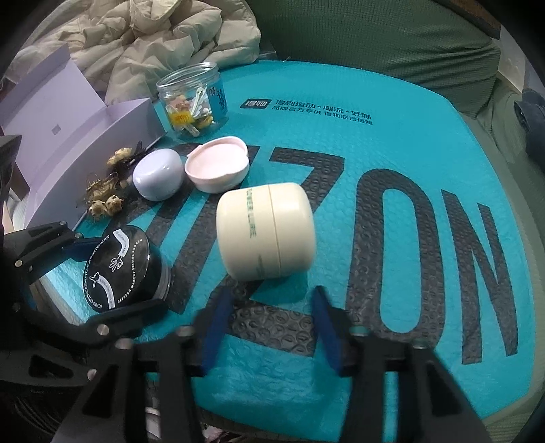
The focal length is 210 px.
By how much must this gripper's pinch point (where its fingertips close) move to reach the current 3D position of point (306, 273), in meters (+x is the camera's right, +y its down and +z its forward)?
(0.022, -0.010, 0.008)

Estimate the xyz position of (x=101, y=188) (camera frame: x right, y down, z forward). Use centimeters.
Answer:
(-18.2, -4.9, 16.6)

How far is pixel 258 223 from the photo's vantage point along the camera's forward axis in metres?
0.10

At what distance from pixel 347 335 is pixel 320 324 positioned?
27mm

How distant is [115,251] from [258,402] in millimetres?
135

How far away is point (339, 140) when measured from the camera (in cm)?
21.2

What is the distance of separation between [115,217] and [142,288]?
0.12 metres

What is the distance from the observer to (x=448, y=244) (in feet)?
0.46

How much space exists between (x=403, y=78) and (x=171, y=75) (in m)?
0.60

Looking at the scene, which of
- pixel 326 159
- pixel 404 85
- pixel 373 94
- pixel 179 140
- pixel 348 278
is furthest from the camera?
pixel 404 85

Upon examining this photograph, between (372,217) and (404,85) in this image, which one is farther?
(404,85)

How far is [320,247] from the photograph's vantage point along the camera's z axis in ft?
0.48

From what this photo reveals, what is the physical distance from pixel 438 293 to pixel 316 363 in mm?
106

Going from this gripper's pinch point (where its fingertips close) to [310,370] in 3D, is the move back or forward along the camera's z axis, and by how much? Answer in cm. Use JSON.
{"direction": "back", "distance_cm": 2.6}

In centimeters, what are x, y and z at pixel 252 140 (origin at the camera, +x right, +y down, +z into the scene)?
(-2.1, -10.6, 22.0)

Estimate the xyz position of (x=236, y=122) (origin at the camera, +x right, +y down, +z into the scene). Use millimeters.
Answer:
(-46, -148, 246)

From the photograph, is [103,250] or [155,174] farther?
[155,174]

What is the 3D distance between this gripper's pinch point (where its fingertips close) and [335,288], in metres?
0.04

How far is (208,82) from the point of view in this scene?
18.8 centimetres

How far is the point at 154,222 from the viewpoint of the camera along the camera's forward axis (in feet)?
0.56

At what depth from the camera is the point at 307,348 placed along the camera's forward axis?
11.1 centimetres

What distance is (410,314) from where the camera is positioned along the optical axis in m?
0.11

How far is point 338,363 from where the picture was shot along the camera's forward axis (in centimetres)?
6.6

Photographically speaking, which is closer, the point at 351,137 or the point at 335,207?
the point at 335,207

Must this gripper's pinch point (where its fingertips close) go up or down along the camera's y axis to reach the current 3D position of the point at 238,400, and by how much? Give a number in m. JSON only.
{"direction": "down", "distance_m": 0.062}

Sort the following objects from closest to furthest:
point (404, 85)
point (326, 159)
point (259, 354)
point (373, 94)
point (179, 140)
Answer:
point (259, 354)
point (326, 159)
point (179, 140)
point (373, 94)
point (404, 85)

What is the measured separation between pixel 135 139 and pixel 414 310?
1.100ft
